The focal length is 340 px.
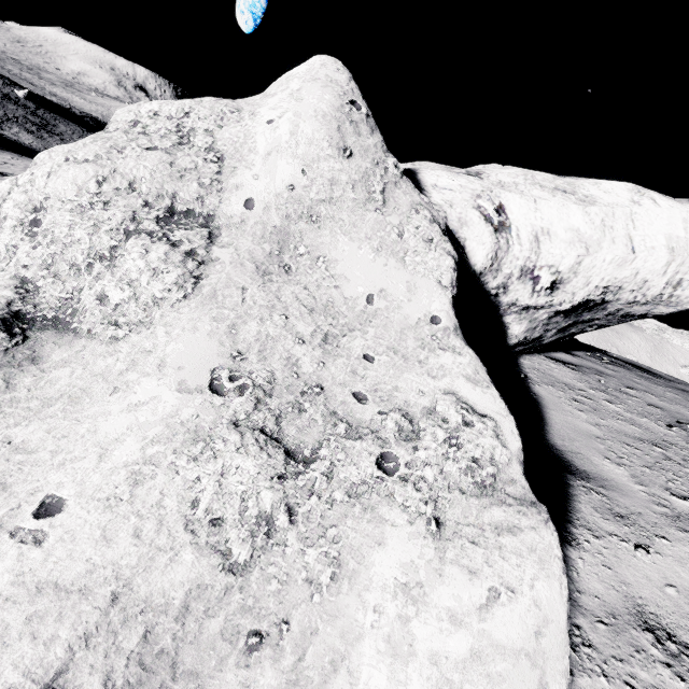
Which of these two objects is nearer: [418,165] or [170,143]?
[170,143]

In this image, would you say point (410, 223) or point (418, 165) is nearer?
point (410, 223)

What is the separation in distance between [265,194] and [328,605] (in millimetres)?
2038

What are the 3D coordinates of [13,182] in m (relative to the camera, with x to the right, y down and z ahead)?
(-1.98, -0.97, 2.06)

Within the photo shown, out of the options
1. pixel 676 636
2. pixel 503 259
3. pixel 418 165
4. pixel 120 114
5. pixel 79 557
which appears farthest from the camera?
pixel 418 165

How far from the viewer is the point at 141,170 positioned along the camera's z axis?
1.96 m

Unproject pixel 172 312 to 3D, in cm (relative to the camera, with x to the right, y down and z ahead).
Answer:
(-88, -16, 176)

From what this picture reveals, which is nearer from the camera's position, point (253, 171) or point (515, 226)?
point (253, 171)

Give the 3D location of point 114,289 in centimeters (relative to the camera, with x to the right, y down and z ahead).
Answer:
(-119, -29, 178)

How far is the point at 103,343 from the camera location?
66.7 inches

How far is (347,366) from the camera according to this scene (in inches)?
73.3

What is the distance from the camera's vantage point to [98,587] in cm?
107

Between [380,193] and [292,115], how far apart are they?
2.35 feet

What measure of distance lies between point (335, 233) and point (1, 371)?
1802mm

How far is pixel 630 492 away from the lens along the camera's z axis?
2.35 metres

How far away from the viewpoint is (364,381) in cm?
181

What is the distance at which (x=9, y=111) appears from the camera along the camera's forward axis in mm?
64375

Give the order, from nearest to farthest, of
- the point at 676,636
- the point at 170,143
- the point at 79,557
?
the point at 79,557 → the point at 676,636 → the point at 170,143

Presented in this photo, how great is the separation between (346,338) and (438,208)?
6.15 feet

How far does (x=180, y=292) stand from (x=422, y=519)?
1573mm

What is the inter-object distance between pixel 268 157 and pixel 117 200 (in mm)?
885

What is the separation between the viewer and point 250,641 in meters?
1.09

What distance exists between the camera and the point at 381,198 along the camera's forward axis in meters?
2.28
